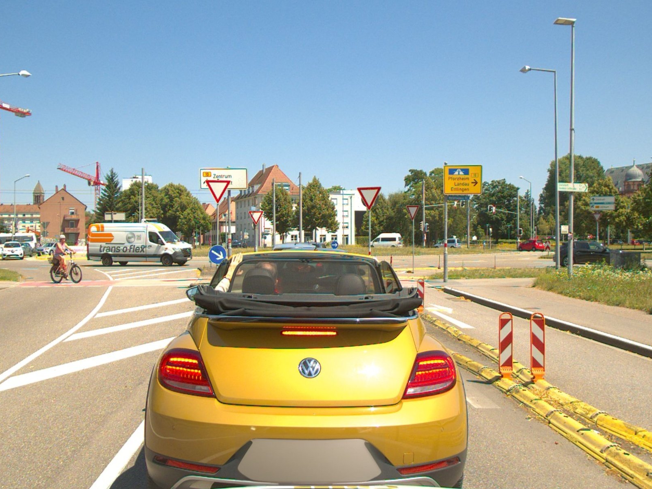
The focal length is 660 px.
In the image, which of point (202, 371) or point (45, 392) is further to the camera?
point (45, 392)

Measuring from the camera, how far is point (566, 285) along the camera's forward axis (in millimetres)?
18397

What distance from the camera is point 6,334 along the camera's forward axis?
1157cm

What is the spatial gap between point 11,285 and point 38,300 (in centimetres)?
925

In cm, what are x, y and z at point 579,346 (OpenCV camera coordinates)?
(389, 149, 1020)

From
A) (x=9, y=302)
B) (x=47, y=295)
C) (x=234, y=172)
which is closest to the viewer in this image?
(x=9, y=302)

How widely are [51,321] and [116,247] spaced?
95.4 ft

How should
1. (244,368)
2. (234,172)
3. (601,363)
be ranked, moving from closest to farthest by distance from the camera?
(244,368)
(601,363)
(234,172)

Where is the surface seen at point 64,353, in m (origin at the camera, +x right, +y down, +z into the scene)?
(-3.70, 1.46, 9.23)

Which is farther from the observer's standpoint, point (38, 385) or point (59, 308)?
point (59, 308)

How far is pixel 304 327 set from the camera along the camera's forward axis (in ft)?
11.0

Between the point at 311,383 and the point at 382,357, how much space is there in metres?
0.42

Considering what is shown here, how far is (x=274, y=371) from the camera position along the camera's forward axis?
3.27m

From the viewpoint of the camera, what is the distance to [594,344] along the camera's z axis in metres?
10.3

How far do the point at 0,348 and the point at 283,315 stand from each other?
7.93m

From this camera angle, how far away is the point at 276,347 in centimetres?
340

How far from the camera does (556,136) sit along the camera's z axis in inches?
1305

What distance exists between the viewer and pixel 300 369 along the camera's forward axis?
10.8ft

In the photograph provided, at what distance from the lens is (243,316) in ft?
11.8

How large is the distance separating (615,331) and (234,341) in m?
9.27

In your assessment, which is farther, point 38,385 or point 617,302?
point 617,302

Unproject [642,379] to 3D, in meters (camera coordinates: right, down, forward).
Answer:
(3.63, 1.48, 7.66)

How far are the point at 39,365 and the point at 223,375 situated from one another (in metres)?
6.09
